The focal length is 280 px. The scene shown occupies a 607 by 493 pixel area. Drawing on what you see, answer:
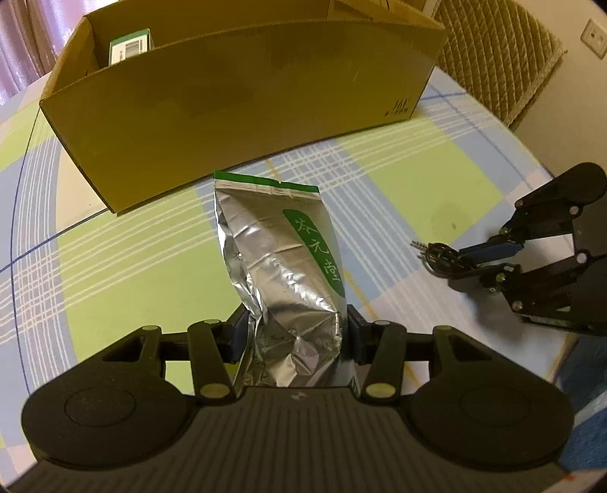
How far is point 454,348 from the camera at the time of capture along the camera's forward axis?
0.262ft

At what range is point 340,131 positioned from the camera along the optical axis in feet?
0.855

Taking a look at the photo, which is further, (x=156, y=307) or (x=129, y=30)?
(x=129, y=30)

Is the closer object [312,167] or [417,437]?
[417,437]

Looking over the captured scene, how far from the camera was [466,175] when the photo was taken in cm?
26.8

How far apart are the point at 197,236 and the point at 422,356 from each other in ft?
0.574

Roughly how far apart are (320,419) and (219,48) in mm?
178

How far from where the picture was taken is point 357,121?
25.9 centimetres

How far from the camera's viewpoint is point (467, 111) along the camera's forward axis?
1.094ft

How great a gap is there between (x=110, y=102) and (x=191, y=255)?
0.122m

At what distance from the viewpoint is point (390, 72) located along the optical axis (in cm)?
21.1

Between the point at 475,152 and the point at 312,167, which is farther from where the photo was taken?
the point at 475,152

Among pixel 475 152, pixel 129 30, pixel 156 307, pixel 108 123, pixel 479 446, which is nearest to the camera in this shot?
pixel 479 446

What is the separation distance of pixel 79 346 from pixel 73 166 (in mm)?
190

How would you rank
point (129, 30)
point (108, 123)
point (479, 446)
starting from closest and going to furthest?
point (479, 446) < point (108, 123) < point (129, 30)

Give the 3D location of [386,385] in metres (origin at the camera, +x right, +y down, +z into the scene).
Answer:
(0.022, 0.036, 0.062)

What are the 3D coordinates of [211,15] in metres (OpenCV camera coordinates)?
(-0.108, -0.278, 0.252)

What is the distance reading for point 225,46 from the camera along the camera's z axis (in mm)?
133

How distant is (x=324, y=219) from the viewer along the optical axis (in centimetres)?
16.6

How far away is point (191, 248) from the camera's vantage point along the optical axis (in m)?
0.201

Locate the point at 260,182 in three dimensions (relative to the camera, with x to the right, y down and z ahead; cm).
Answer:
(-2.2, -3.4, 16.2)

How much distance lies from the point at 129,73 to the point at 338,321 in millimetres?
170
